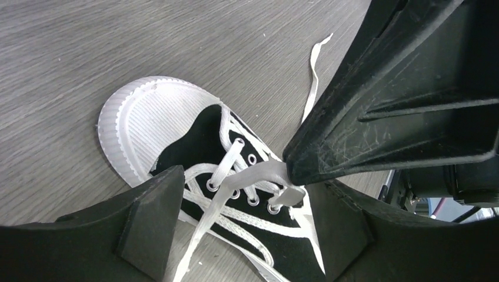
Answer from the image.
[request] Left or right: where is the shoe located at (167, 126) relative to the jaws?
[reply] Left.
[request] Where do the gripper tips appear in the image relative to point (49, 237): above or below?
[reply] Above.
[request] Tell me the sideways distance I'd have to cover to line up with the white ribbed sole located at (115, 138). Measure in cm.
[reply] Left: 7.8 centimetres.
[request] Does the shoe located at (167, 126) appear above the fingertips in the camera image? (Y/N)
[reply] Y.
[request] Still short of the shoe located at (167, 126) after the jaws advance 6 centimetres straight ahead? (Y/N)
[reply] N.
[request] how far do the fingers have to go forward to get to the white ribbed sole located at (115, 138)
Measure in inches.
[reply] 0.7 inches.
